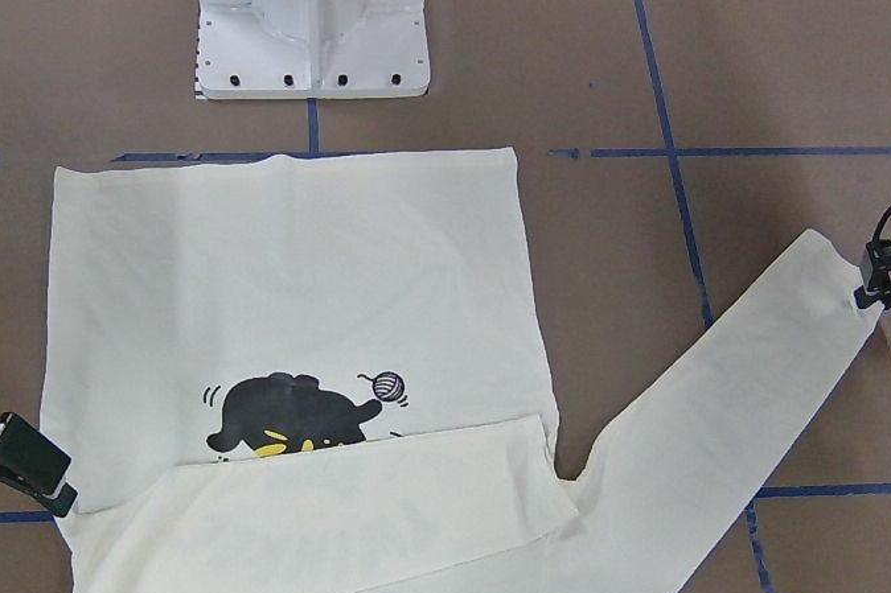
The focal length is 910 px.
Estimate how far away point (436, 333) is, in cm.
90.8
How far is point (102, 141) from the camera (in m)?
0.995
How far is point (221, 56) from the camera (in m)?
1.027
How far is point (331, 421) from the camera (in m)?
0.862
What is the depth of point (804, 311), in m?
0.941
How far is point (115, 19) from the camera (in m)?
1.065
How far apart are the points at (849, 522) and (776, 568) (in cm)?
8.9
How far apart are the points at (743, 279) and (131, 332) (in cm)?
63.2
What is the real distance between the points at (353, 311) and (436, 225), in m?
0.136
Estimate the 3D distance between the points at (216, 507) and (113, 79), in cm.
51.9
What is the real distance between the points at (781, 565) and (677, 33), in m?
0.651
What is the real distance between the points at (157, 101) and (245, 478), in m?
0.462
